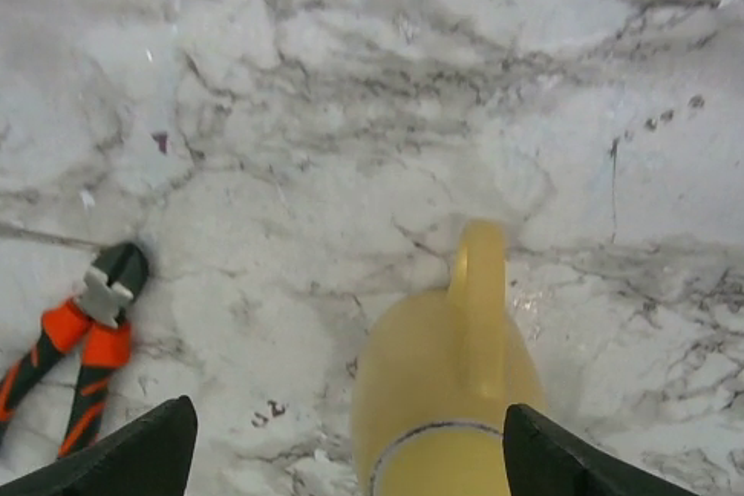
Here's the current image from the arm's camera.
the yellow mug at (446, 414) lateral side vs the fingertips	right
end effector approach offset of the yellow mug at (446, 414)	0.021 m
